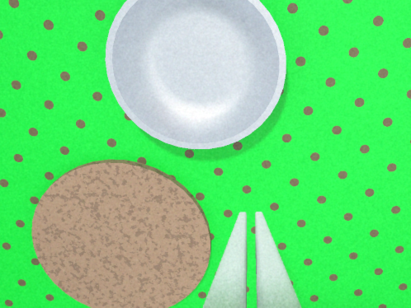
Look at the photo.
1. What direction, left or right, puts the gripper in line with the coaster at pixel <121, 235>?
left
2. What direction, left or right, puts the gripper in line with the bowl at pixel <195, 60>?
left
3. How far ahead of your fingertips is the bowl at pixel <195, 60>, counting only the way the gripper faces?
7.5 cm
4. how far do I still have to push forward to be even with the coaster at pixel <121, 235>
7.7 cm
